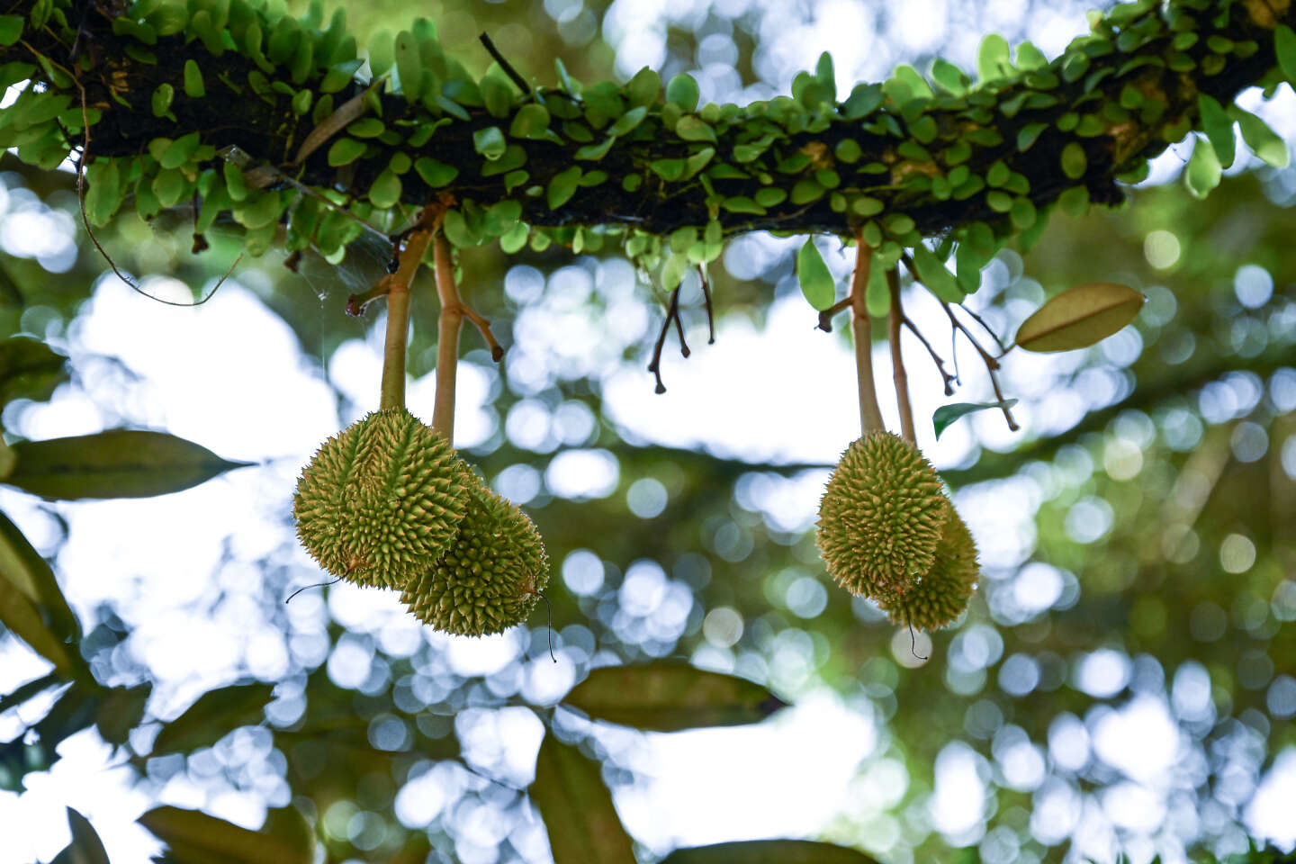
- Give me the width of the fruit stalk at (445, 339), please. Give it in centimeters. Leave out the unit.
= 1.2
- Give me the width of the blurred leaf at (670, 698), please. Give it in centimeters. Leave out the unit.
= 3.8
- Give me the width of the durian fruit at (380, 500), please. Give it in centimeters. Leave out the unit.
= 9.3
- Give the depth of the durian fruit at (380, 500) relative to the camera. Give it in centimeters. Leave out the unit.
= 69.3
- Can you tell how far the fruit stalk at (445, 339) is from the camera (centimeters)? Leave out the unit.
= 77.2
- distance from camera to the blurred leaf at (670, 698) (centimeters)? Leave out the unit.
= 75.3
